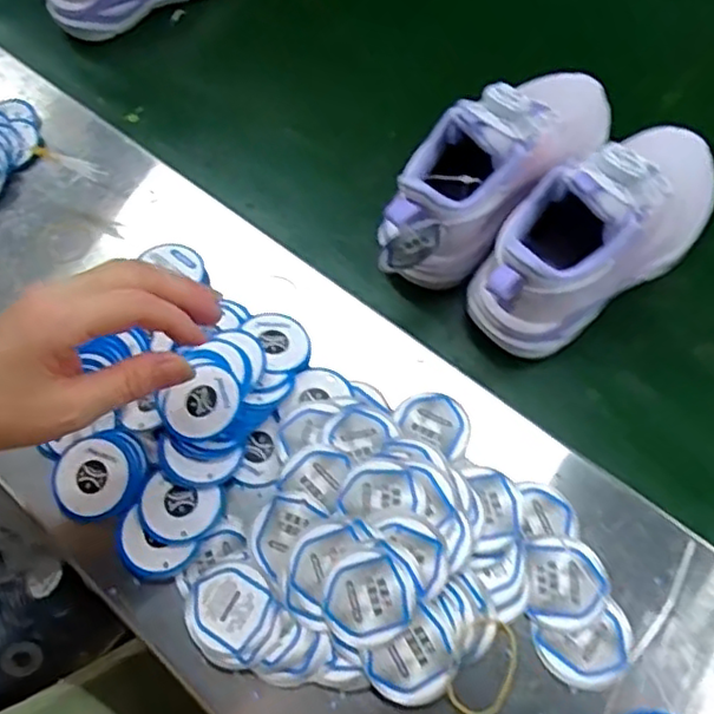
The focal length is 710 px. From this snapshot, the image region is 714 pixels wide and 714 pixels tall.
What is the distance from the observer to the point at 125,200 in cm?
50.5

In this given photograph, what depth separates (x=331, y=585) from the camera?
1.259 feet

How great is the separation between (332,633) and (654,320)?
0.286 meters

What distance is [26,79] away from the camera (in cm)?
54.6

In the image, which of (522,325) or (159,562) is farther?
(522,325)

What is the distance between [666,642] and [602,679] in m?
0.039

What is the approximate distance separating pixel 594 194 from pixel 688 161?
0.432ft

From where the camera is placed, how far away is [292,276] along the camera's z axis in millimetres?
491

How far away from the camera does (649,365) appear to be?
47.4 cm

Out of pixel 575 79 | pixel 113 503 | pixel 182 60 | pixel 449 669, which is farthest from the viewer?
pixel 182 60

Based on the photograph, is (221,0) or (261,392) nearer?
(261,392)

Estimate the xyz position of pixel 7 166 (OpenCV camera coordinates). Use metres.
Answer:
(-0.257, -0.140, 0.500)

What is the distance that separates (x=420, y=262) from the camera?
0.464m

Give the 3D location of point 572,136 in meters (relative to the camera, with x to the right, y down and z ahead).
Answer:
(0.145, -0.149, 0.482)

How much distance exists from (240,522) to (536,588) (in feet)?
0.544

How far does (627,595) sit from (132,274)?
1.000 feet

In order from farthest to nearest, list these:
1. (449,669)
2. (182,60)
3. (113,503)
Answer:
(182,60)
(113,503)
(449,669)

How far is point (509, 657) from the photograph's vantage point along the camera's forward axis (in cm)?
37.5

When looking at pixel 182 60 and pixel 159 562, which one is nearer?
pixel 159 562

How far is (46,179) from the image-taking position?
0.504 metres

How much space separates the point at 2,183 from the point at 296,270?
8.97 inches

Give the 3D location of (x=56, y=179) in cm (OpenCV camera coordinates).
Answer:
(-22.3, -13.1, 50.6)

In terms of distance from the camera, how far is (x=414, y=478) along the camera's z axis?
40.9 cm
